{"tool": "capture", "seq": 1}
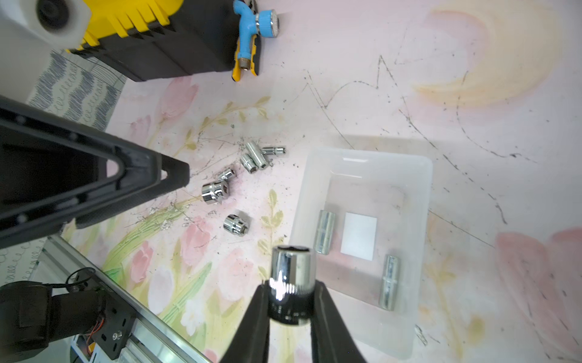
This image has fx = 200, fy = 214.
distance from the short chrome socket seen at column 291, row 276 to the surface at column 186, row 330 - 32.1 cm
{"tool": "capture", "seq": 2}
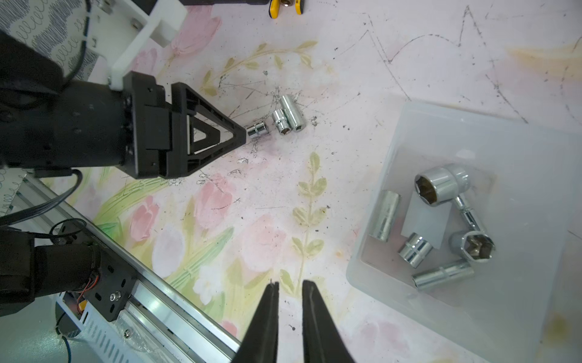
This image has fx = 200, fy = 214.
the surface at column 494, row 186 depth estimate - 19.7 cm
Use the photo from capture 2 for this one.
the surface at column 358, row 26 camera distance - 27.5 cm
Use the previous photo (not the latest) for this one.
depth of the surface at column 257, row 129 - 34.5 cm
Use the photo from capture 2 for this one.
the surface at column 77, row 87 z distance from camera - 13.4 cm
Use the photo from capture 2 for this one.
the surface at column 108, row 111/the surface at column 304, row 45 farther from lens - The surface at column 304, row 45
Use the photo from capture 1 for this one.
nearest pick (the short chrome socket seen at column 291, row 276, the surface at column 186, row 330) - The short chrome socket seen at column 291, row 276
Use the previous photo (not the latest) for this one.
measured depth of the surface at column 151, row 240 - 37.8 cm
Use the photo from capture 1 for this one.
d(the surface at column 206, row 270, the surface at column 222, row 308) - 5.7 cm
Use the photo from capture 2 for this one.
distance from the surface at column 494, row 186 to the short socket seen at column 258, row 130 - 26.1 cm
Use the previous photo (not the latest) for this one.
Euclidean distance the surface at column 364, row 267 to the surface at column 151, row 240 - 36.9 cm
